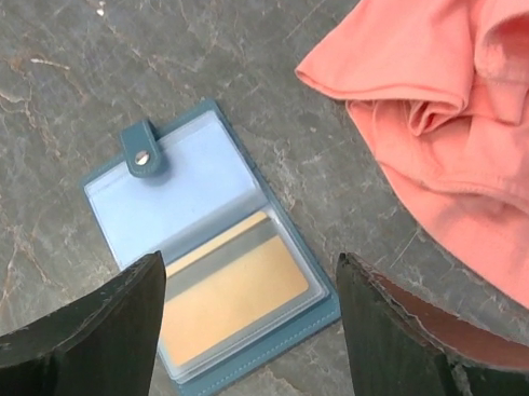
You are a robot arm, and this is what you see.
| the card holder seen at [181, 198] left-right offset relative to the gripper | left: 4.2 cm |
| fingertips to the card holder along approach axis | 10.0 cm |
